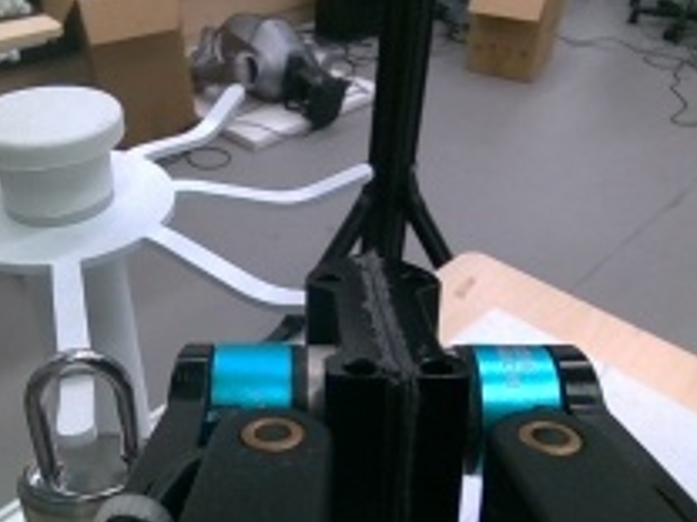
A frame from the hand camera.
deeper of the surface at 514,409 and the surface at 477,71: The surface at 477,71
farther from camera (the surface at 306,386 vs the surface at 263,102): The surface at 263,102
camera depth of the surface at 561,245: 208 centimetres
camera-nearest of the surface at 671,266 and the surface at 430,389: The surface at 430,389
